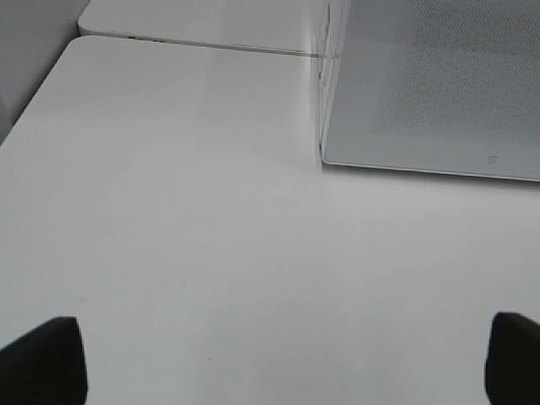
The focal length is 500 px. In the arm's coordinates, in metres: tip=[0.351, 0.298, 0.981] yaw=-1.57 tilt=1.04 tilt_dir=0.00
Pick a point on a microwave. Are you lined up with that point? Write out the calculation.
Microwave: at (474, 91)
Going straight down, the gripper lands: below the picture
Error right in the picture: about 0.165 m
Error up in the picture: about 0.308 m
Picture right, in the arm's axes = (cos(yaw), sin(yaw)) = (cos(-1.57), sin(-1.57)) = (0.001, -1.000)
Picture up, in the arm's axes = (-sin(yaw), cos(yaw)) = (1.000, 0.001)
Move = error right * picture right + error up * picture up = 0.165 * (0.001, -1.000) + 0.308 * (1.000, 0.001) = (0.308, -0.165) m
Goal = tip + move = (0.351, 0.298) + (0.308, -0.165) = (0.659, 0.133) m
Distance to move = sqrt(0.308^2 + (-0.165)^2) = 0.349 m
Lined up (within 0.02 m)? 0.349 >= 0.02, so no
